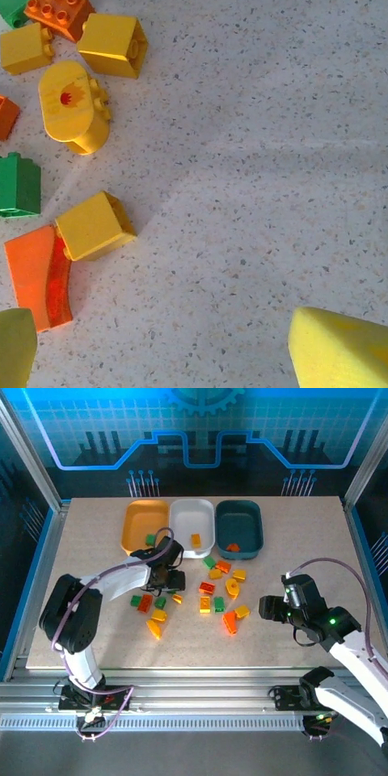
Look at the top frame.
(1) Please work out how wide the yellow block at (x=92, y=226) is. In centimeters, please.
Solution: 4.4 centimeters.
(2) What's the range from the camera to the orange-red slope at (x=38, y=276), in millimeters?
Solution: 231 millimeters.
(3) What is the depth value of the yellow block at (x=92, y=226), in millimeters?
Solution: 229 millimeters.
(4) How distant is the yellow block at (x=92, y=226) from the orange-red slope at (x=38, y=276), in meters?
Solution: 0.049 meters.
